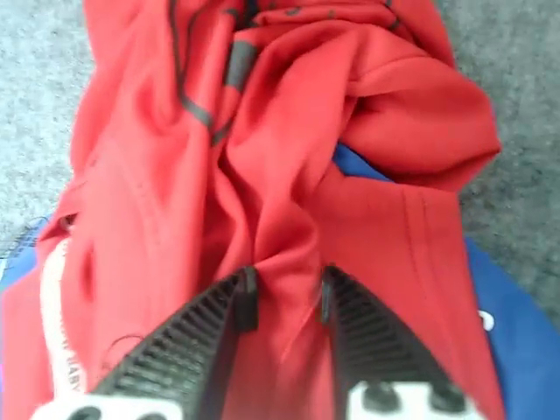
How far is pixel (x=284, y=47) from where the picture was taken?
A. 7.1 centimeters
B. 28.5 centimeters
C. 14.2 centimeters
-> C
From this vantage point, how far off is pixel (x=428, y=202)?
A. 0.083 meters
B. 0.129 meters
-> B
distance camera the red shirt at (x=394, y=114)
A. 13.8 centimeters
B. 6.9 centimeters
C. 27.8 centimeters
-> A
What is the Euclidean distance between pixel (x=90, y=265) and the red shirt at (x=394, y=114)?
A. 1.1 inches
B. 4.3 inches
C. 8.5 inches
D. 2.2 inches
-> B
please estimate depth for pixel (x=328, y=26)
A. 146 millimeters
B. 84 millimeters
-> A
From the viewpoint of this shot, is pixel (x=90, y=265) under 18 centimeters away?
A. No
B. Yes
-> B
